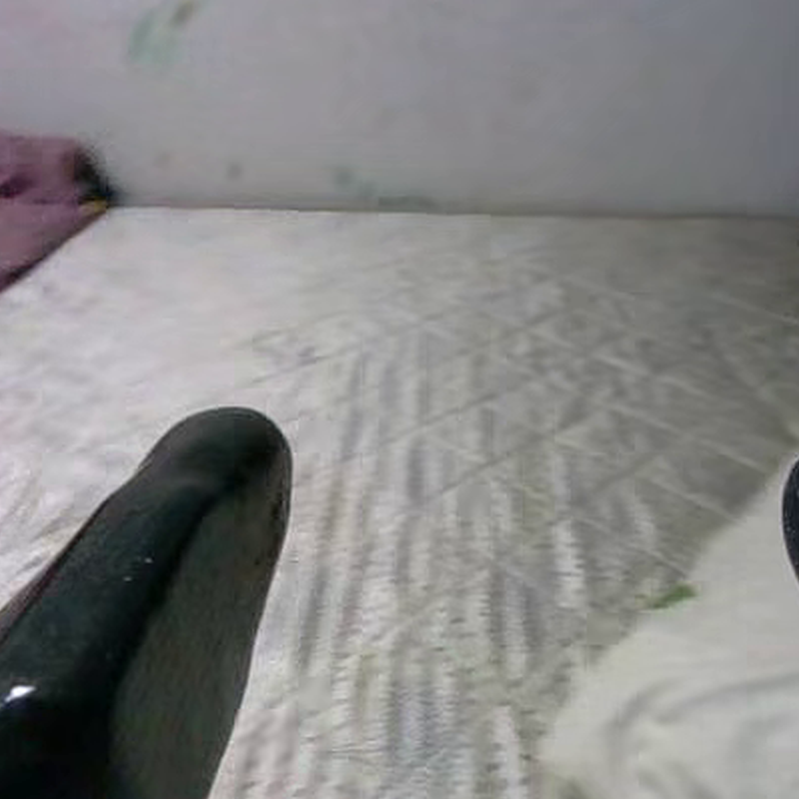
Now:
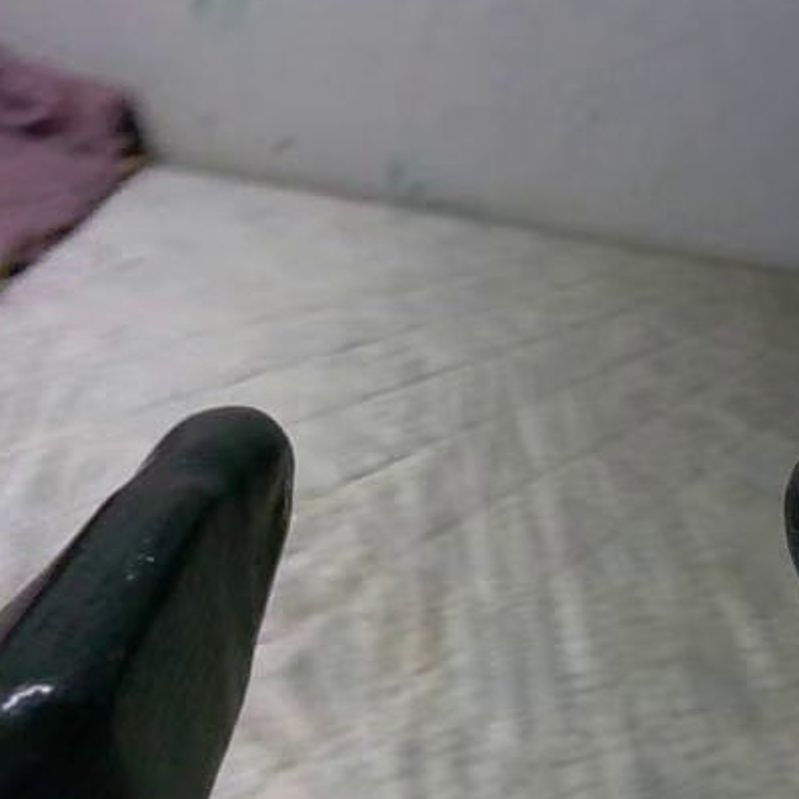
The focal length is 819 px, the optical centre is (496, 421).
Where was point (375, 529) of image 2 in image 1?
hidden
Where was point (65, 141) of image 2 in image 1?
[29, 196]
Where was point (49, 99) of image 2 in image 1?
[12, 160]
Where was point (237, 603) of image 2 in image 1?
on the gripper
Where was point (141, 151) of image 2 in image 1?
[104, 195]
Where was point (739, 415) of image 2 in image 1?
[640, 359]
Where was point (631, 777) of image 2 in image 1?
[395, 693]
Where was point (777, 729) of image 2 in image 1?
[567, 644]
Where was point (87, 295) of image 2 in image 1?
[24, 325]
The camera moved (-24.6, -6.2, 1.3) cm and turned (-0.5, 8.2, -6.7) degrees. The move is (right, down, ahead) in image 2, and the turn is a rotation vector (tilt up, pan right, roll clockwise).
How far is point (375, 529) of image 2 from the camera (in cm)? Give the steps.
In image 1: hidden, so can't triangulate
Estimated depth ≈ 65.5 cm
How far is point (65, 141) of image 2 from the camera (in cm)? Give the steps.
In image 1: (29, 196)
Lens distortion: small
Corrected for the turn = (29, 196) rotated by (0.5, -8.2, 6.7) degrees = (-108, 100)
Parallax in x = -108 − 65 = -173 px
Pixels from centre = -108 − 496 = -604 px
Depth = (focal length × move right − pixels from centre × move ahead) ÷ parallax = (819 × (-24.6) − (-604) × 1.3) ÷ (-173) = (-20147.4 − (-785.2)) ÷ (-173) = -19362.2 ÷ (-173) = 111.9 cm
